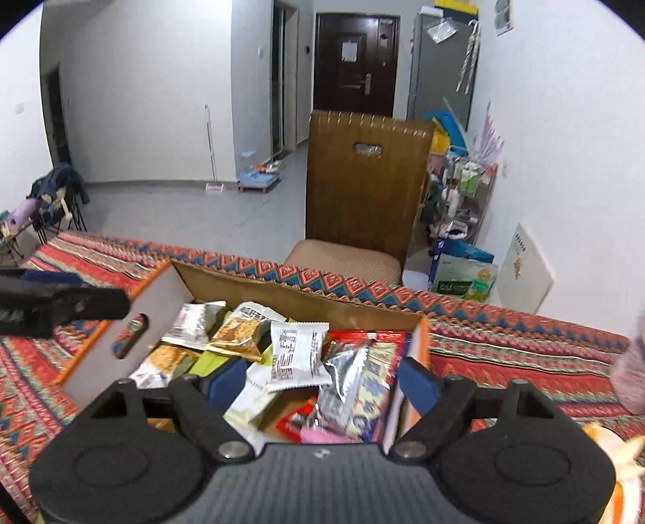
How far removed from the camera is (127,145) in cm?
243.4

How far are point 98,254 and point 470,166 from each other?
1.666 meters

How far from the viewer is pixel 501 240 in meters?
1.256

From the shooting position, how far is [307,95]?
356.2 centimetres

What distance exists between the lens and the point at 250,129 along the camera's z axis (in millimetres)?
2453

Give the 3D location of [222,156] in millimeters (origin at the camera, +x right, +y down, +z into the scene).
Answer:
(-898, -1190, 2352)

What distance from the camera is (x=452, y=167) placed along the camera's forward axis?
152.3 centimetres

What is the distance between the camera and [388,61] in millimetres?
3100

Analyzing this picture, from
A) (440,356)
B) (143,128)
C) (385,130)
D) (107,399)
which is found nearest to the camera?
(107,399)

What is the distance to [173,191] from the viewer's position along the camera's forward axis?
2.561 metres

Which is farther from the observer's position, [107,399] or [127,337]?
[127,337]

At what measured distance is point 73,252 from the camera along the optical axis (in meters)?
0.485

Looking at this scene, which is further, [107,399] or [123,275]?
[123,275]

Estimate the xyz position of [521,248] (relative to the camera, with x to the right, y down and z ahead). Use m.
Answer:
(0.774, -0.167, 0.988)

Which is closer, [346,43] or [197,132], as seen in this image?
[197,132]

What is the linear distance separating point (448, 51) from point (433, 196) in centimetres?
135.4

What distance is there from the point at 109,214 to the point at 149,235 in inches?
33.64

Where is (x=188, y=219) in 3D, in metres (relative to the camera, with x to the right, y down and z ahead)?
(-1.050, -0.558, 2.117)

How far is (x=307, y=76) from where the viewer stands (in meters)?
3.379

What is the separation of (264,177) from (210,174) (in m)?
0.527

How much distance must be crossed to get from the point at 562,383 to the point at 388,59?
4.302m

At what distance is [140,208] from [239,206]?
994mm

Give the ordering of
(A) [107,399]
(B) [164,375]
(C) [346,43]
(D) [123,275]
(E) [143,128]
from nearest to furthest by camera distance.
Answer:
(A) [107,399] → (B) [164,375] → (D) [123,275] → (E) [143,128] → (C) [346,43]
